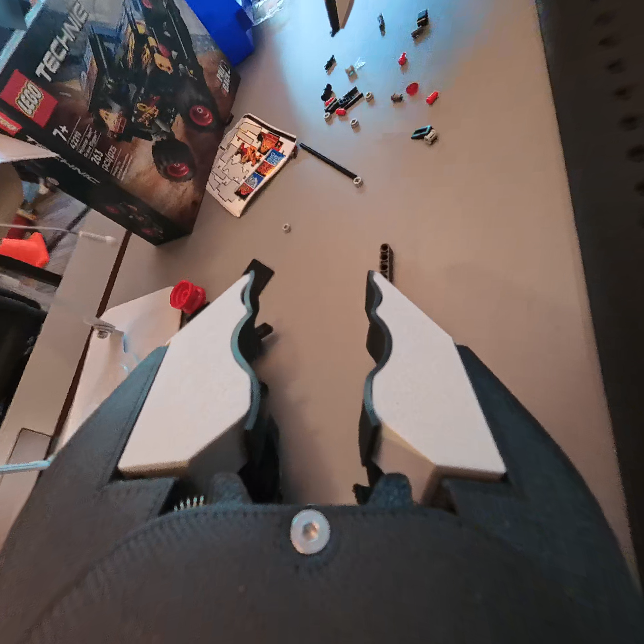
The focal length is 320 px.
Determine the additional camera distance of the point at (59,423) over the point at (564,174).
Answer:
0.190 meters
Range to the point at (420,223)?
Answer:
0.237 meters
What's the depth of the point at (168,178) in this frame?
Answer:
0.350 meters
